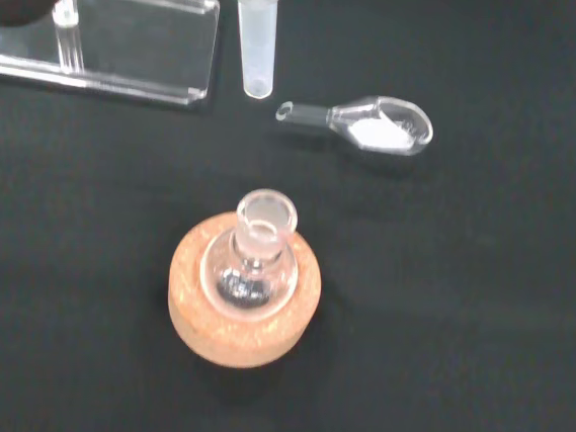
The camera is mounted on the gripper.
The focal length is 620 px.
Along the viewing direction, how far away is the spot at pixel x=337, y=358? 0.334 m
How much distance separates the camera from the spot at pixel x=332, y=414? 0.317 m
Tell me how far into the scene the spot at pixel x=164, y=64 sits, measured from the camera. 0.421 m
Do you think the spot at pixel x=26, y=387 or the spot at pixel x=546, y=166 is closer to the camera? The spot at pixel x=26, y=387
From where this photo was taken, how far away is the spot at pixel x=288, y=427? 0.310 m
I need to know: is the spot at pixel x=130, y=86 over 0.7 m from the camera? No
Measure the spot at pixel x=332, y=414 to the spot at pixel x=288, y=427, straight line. 0.024 m
